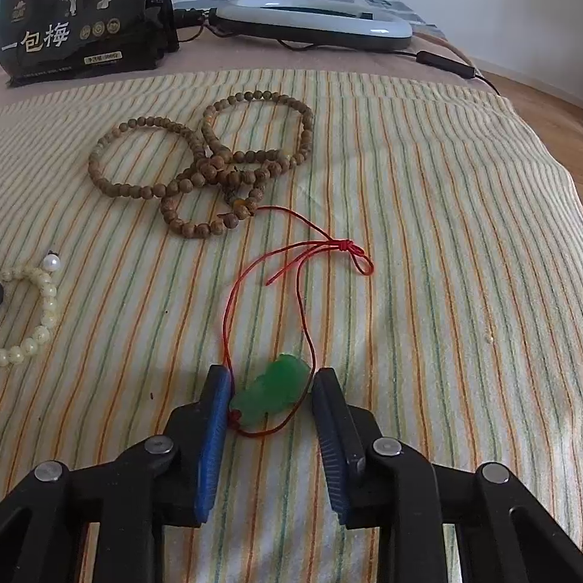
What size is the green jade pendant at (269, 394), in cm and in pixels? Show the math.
Physical size ≈ 3.1 cm
Edges: (239, 422), (306, 363)
Size in the image = √((306 − 239)² + (422 − 363)²) = 89 px
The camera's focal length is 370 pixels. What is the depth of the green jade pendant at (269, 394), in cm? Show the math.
Distance from the camera = focal length × physical size ÷ size in the image = 370 × 3.1 ÷ 89 = 12.9 cm
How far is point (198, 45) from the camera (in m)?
0.35
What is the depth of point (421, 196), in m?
0.18
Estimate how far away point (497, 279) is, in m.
0.15
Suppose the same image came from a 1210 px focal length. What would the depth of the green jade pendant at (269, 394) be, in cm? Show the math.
Distance from the camera = focal length × physical size ÷ size in the image = 1210 × 3.1 ÷ 89 = 42.1 cm
